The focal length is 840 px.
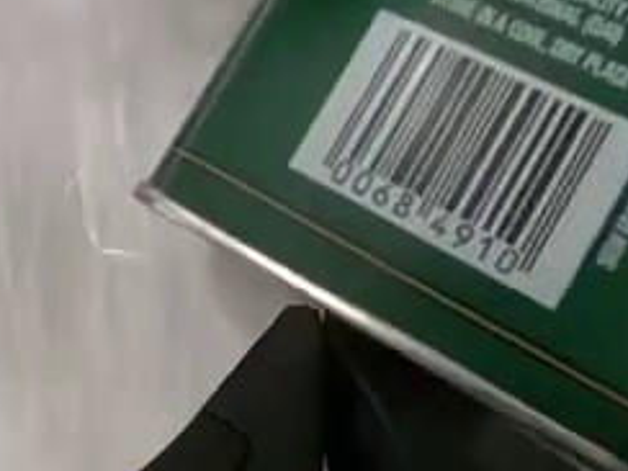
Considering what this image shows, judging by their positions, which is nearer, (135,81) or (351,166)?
(351,166)

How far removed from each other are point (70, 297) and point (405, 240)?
0.061 m

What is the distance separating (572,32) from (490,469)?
4.4 centimetres

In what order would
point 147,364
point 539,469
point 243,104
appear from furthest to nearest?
point 147,364 → point 243,104 → point 539,469

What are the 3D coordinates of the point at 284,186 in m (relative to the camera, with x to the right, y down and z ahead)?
(-0.003, -0.005, 0.086)

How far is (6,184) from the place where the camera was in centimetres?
12.8

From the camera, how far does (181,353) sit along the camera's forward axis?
0.119 m

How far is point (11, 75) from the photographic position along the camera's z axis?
0.429 feet

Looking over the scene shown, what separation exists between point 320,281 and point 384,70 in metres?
0.023

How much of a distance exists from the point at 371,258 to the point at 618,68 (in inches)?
1.19

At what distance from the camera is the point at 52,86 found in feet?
0.424

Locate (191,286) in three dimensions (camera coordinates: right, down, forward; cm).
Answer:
(-1.8, 0.7, 12.0)

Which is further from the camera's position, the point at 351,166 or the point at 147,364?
the point at 147,364

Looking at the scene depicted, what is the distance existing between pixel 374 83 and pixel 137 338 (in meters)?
0.056

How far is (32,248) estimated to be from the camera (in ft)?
0.411

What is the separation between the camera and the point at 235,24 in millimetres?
125

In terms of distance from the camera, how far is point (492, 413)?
7.6cm

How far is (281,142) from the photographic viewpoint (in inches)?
3.43

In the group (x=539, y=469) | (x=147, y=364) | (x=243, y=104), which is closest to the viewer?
(x=539, y=469)

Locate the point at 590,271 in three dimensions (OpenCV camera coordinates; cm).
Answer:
(2.5, 0.3, 7.9)

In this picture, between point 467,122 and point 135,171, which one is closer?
point 467,122

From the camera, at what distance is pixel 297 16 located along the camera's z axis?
0.296ft
